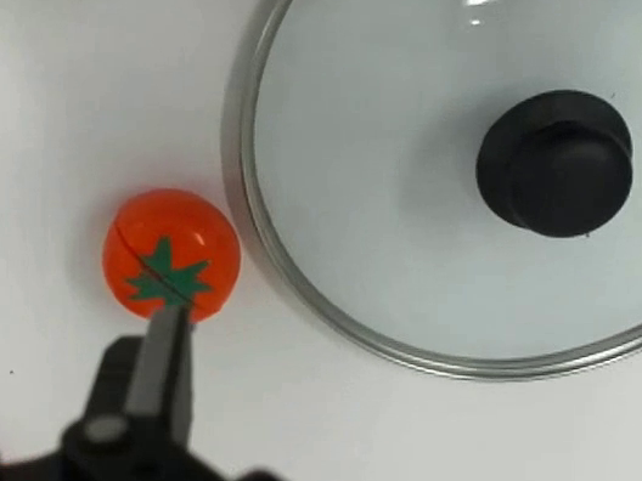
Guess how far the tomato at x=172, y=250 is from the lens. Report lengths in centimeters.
36.3 centimeters
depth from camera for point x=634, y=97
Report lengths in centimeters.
39.8 centimeters
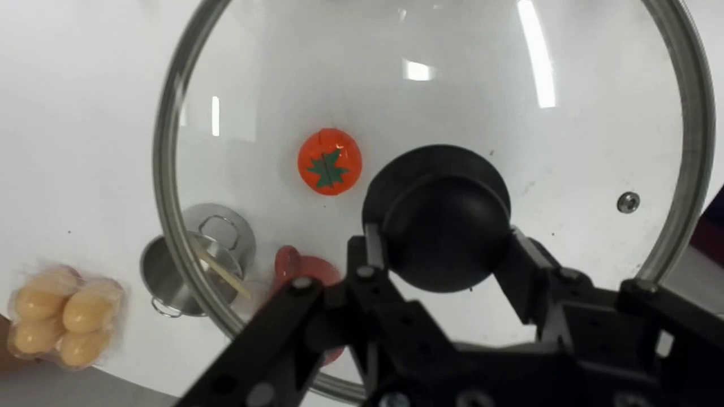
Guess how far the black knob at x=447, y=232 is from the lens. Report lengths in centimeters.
16.1 centimeters
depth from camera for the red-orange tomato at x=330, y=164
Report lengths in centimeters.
38.1 centimeters
